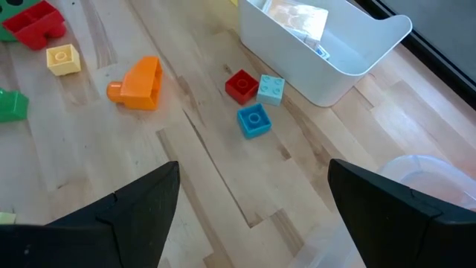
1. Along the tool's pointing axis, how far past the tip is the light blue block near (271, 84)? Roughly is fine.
9 in in the pointing direction.
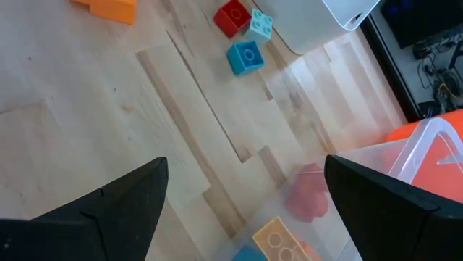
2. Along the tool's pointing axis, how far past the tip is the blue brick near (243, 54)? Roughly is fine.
7 in in the pointing direction.
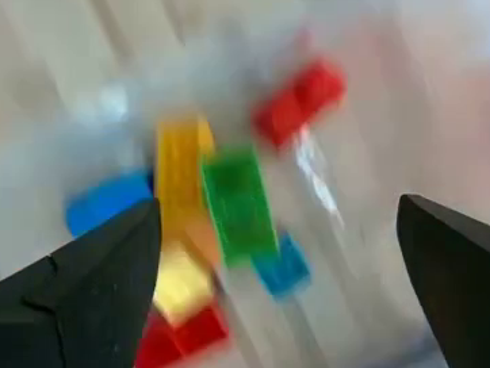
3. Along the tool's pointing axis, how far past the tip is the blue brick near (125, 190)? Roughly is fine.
6 in in the pointing direction.
